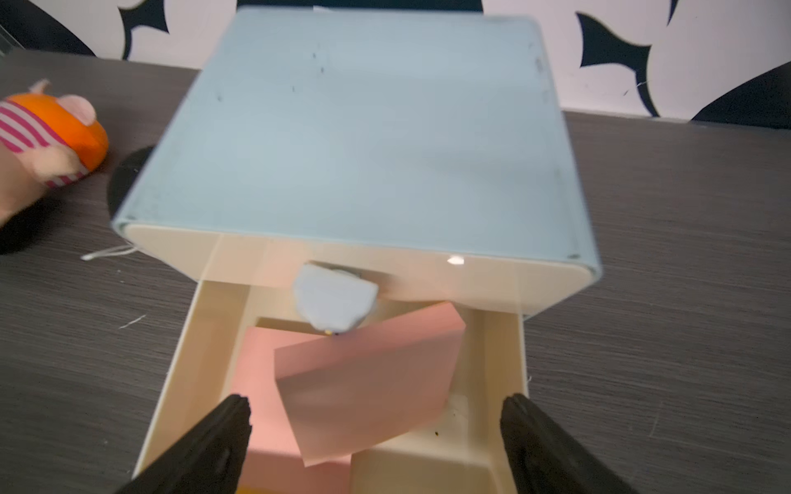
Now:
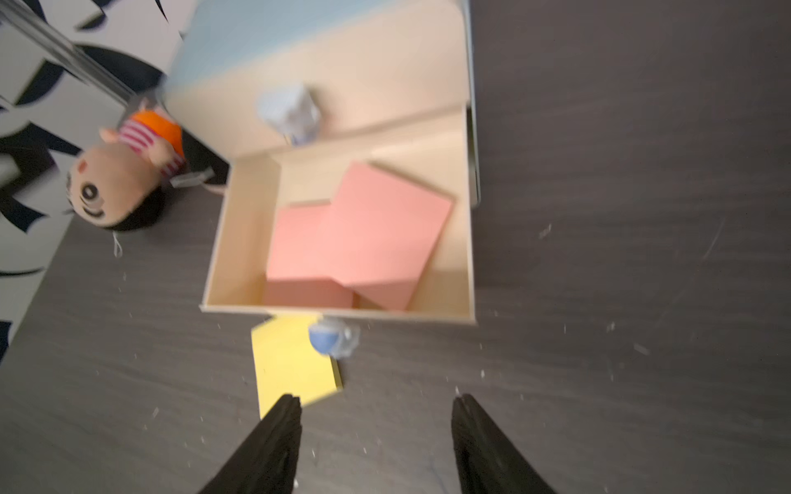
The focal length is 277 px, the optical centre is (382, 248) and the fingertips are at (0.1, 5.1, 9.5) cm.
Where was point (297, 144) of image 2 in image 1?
[335, 334]
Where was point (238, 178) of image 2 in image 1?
[203, 301]
